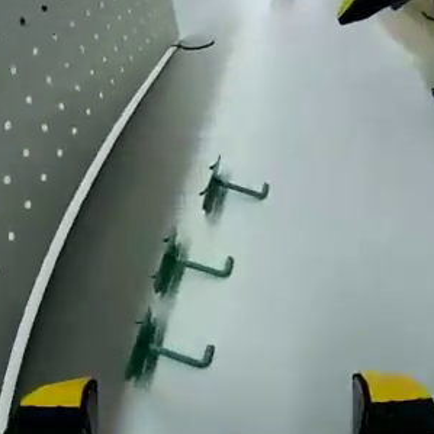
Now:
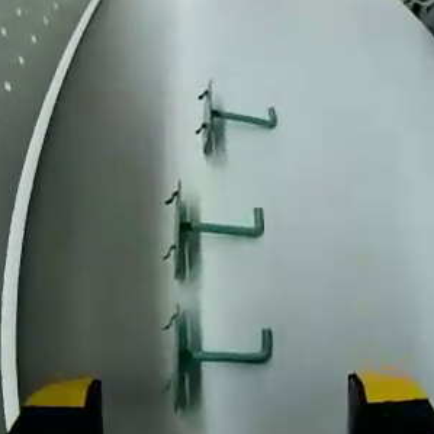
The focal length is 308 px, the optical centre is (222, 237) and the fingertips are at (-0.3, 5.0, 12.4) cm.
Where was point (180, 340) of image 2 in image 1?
[142, 334]
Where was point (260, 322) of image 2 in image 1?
[208, 339]
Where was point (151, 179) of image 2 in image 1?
[160, 220]
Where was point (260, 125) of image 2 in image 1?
[253, 196]
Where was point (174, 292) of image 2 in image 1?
[152, 301]
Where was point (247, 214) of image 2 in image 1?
[222, 259]
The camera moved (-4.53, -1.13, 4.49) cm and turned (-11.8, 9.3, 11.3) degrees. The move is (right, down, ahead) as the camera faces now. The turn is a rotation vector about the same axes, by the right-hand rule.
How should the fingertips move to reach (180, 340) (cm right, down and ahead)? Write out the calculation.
Match in image 1: (142, 334)
Lens distortion: small
Corrected for the turn = (142, 334) rotated by (11.8, -9.3, -11.3) degrees = (106, 290)
Shift in x = 106 - 180 = -74 px
Pixels from centre = 106 - 222 = -116 px
Depth = (focal length * move right - pixels from centre * move ahead) / shift = (308 * (-4.53) - (-116) * 4.49) / (-74) = (-1395.24 - (-520.84)) / (-74) = -874.4 / (-74) = 11.8 cm
Right of the camera: about -1.7 cm
Down from the camera: about 4.2 cm
Offset = (right, down, depth) - fingertips = (-1.7, 4.2, 11.8) - (-0.3, 5.0, 12.4) = (-1.4, -0.8, -0.6) cm
Between the fingers? yes
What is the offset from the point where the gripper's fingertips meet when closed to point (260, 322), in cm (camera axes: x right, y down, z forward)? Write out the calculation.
Match in image 1: (208, 339)
Lens distortion: small
Corrected for the turn = (208, 339) rotated by (11.8, -9.3, -11.3) degrees = (173, 279)
Shift in x = 173 - 260 = -87 px
Pixels from centre = 173 - 222 = -49 px
Depth = (focal length * move right - pixels from centre * move ahead) / shift = (308 * (-4.53) - (-49) * 4.49) / (-87) = (-1395.24 - (-220.01)) / (-87) = -1175.23 / (-87) = 13.5 cm
Right of the camera = (x - centre x) * depth / focal length = (260 - 222) * 13.5 / 308 = 1.7 cm
Down from the camera = (y - centre y) * depth / focal length = (322 - 237) * 13.5 / 308 = 3.7 cm
Offset = (right, down, depth) - fingertips = (1.7, 3.7, 13.5) - (-0.3, 5.0, 12.4) = (2.0, -1.3, 1.1) cm
Between the fingers? maybe
